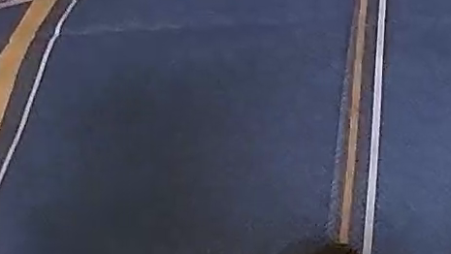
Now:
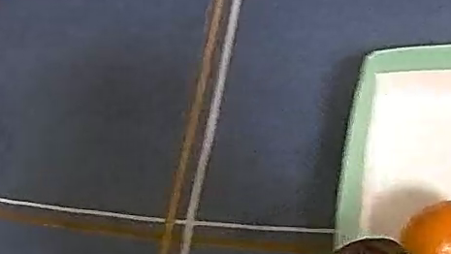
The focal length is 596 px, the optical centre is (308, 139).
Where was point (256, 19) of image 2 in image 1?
[402, 134]
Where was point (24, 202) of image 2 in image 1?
out of view
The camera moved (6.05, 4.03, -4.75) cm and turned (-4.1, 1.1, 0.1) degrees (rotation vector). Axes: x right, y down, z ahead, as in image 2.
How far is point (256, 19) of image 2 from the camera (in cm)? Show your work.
Match in image 1: (402, 134)
Lens distortion: small
With the camera's turn undone = (402, 134) rotated by (4.1, -1.1, -0.1) degrees = (391, 91)
Parallax in x = 391 − 256 = 135 px
Pixels from centre = 391 − 308 = 83 px
Depth = (focal length × move right − pixels from centre × move ahead) / parallax = (596 × 6.05 − 83 × (-4.75)) / 135 = (3605.8 − (-394.25)) / 135 = 4000.05 / 135 = 29.6 cm
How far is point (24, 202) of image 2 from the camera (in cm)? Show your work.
Match in image 1: out of view, so can't triangulate
Depth by eye ≈ 27.7 cm
